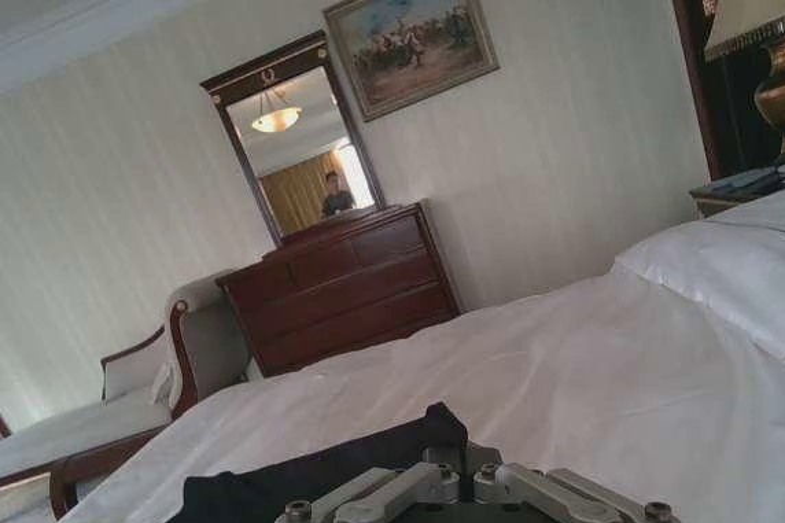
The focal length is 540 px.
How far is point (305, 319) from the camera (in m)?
2.890
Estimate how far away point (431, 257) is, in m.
2.768
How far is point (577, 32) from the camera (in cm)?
287.2
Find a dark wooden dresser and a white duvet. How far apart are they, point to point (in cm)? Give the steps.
Dark wooden dresser: pixel (352, 282), depth: about 282.3 cm
White duvet: pixel (700, 378), depth: about 61.2 cm
Gap across the image: about 79.7 cm
Depth gap = 282.3 - 61.2 = 221.1 cm
Straight-line distance = sqrt(gap across the image^2 + depth gap^2) = sqrt(79.7^2 + 221.1^2) = 235.0 cm
